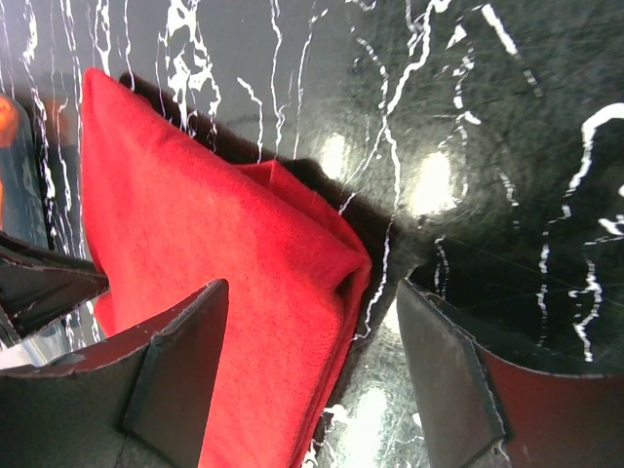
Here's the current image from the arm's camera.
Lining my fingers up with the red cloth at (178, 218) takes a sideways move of 7.2 cm left.
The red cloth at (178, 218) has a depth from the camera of 20.7 cm.
